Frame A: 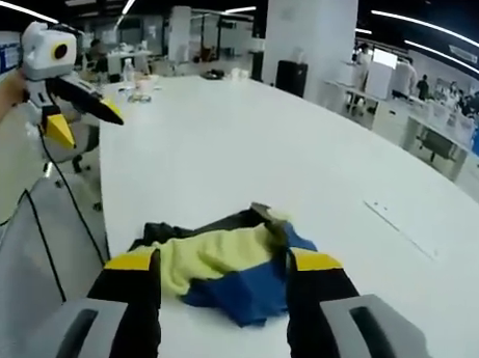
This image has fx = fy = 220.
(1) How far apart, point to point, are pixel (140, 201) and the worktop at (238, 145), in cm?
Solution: around 36.8 centimetres
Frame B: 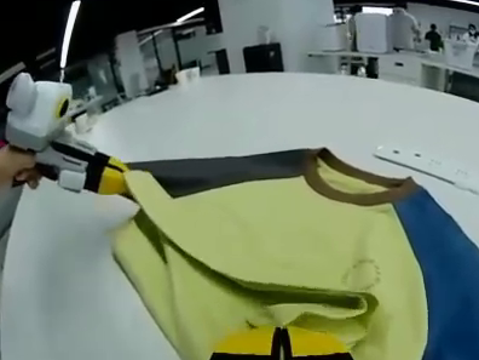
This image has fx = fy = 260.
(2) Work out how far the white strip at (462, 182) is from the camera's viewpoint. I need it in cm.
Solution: around 23.4 centimetres
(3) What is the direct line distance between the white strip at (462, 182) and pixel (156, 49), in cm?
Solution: around 646.0 centimetres
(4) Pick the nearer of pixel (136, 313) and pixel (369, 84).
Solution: pixel (136, 313)
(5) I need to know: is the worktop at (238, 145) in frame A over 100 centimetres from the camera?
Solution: no
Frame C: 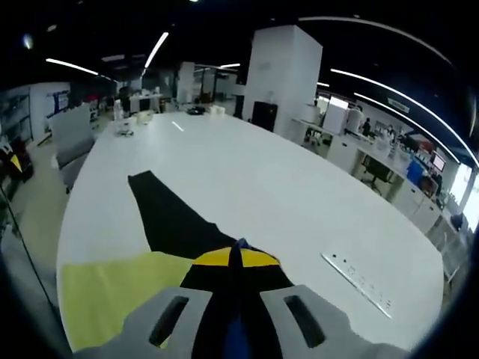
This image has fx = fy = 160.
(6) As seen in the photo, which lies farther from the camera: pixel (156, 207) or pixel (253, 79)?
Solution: pixel (253, 79)
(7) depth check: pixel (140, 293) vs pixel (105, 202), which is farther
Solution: pixel (105, 202)
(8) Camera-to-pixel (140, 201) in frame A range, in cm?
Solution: around 43.8 centimetres
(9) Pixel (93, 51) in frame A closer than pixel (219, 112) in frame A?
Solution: no
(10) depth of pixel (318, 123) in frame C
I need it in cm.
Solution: around 209.5 centimetres
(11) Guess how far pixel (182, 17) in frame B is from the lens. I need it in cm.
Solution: around 520.2 centimetres
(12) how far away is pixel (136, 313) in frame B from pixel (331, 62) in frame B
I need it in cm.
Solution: around 334.1 centimetres
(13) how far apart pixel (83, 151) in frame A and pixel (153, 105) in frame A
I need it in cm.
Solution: around 58.5 centimetres
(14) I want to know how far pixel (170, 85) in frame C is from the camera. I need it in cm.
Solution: around 470.5 centimetres
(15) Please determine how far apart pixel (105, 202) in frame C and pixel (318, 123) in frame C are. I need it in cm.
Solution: around 257.9 centimetres
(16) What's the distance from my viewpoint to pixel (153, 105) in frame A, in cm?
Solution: around 94.4 centimetres
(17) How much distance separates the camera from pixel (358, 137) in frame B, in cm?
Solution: around 38.6 centimetres
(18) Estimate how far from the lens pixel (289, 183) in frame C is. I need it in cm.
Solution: around 53.5 centimetres
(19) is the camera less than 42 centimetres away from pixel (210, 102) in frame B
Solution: no
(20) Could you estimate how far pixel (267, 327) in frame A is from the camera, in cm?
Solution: around 26.2 centimetres
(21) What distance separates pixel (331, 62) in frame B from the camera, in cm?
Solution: around 285.1 centimetres
